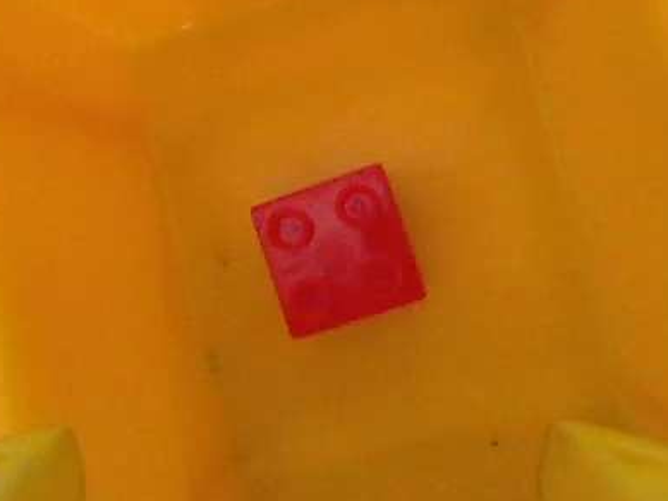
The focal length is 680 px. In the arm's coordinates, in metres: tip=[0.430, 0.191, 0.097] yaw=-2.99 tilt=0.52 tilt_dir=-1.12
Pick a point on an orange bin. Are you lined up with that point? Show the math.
Orange bin: at (31, 18)
Spot straight below the gripper: (358, 359)
Offset right in the picture ≈ -0.057 m
Offset up in the picture ≈ 0.073 m
Picture right, in the arm's axes = (cos(yaw), sin(yaw)) = (cos(-2.99), sin(-2.99)) = (-0.989, -0.151)
Picture up, in the arm's axes = (-sin(yaw), cos(yaw)) = (0.151, -0.989)
Move = offset right × picture right + offset up × picture up = -0.057 × (-0.989, -0.151) + 0.073 × (0.151, -0.989) = (0.067, -0.064) m
Target = tip + move = (0.430, 0.191) + (0.067, -0.064) = (0.497, 0.127) m
Length of the move = √(0.067² + (-0.064)²) = 0.093 m
Lined up (within 0.02 m)? 0.093 ≥ 0.02, so no
